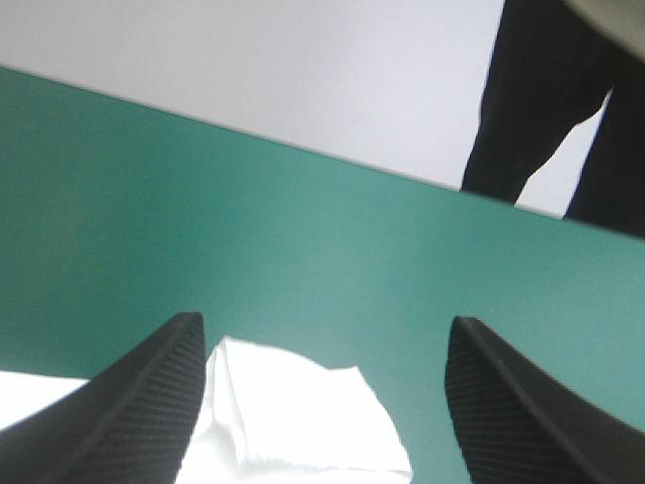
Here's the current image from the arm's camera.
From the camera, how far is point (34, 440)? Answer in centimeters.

~6.9 cm.

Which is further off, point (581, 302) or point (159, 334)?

Point (581, 302).

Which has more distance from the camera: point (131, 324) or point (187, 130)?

Point (187, 130).

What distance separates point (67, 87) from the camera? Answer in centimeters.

~46.5 cm.

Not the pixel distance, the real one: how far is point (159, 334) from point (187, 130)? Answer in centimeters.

~37.7 cm.

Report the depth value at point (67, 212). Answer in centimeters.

~40.5 cm.

